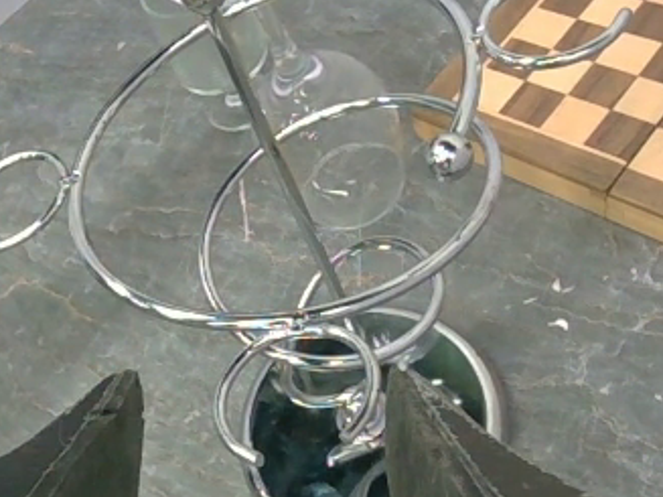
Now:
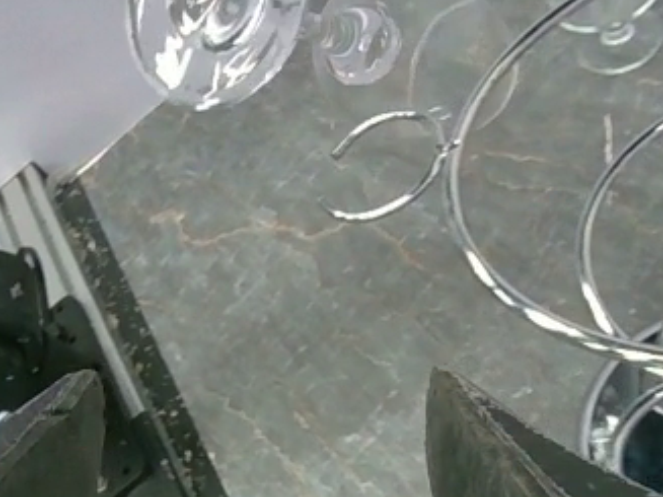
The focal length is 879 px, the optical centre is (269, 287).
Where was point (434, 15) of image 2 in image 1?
[79, 86]
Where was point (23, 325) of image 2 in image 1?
out of view
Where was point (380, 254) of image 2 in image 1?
[49, 312]
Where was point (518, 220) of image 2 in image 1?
[172, 264]
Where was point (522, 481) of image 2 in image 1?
on the gripper
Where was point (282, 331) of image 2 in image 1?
out of view
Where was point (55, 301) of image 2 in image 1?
out of view
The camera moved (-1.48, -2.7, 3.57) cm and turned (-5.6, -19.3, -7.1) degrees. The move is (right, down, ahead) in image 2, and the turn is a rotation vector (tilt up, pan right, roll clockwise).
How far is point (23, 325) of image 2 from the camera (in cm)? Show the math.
In image 1: out of view, so can't triangulate
Depth by eye ~ 55.2 cm
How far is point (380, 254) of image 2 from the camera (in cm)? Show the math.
In image 1: (49, 312)
Lens distortion: small
Without the rotation = (49, 312) rotated by (5.6, 19.3, 7.1) degrees = (353, 217)
Disparity in y = 217 - 254 = -37 px
Pixels from centre = 217 - 287 = -70 px
Depth = (focal length * move down - pixels from centre * move ahead) / disparity = (879 * (-2.7) - (-70) * 3.57) / (-37) = (-2373.3 - (-249.9)) / (-37) = -2123.4 / (-37) = 57.4 cm
